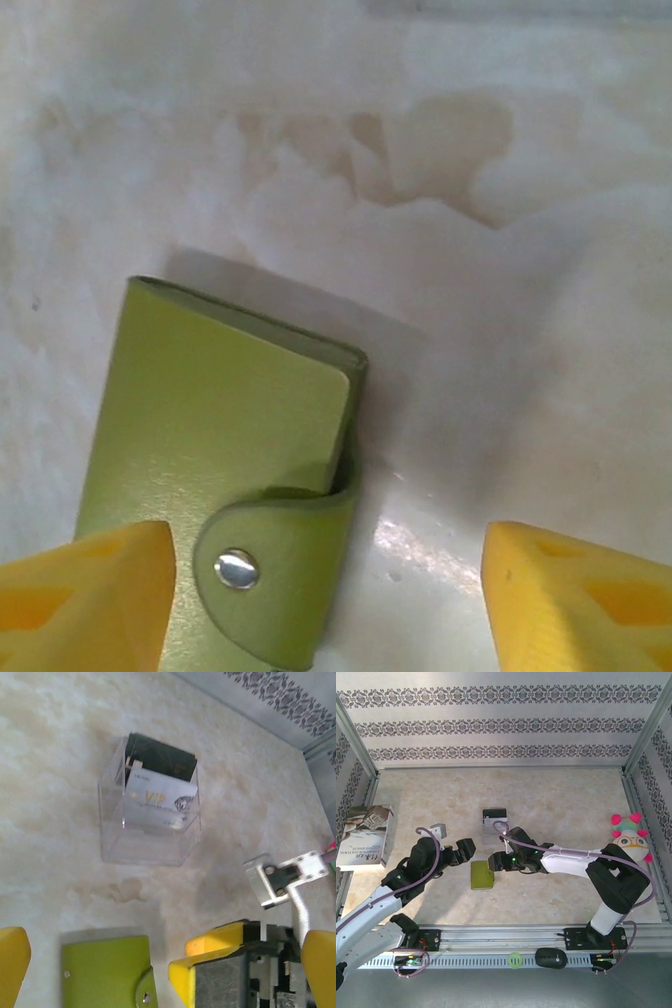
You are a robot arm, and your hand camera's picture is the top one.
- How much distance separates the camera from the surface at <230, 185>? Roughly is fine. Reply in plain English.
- From the lens, the surface at <230, 185> is about 15 centimeters away.
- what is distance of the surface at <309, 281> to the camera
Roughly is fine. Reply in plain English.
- The estimated depth of the surface at <309, 281> from the camera is 14 centimeters.
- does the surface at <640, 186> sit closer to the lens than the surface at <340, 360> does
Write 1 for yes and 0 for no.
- 1
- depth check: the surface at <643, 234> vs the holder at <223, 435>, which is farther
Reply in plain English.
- From the camera's viewpoint, the farther of the surface at <643, 234> and the holder at <223, 435> is the holder at <223, 435>.
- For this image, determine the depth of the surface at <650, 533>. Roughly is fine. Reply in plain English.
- The surface at <650, 533> appears at a camera distance of 10 centimeters.
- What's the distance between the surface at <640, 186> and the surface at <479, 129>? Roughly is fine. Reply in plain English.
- The estimated distance from the surface at <479, 129> to the surface at <640, 186> is 3 centimeters.
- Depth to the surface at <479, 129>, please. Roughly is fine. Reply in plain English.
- The range from the camera to the surface at <479, 129> is 12 centimeters.
